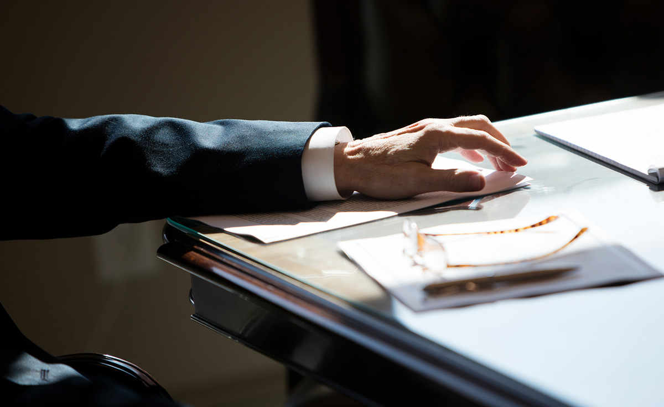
The z-distance from the camera to the gold pen at (492, 281) is 23.8 inches.
Seen from the camera, the eyeglasses at (441, 250) lies at a depth of 24.2 inches.
In camera coordinates, the white shirt cuff at (322, 163) has a depth of 31.3 inches.
The white paper at (352, 210) sits 30.5 inches from the camera.
Of the spot at (594, 271) and the spot at (31, 202), the one farther from the camera is the spot at (31, 202).
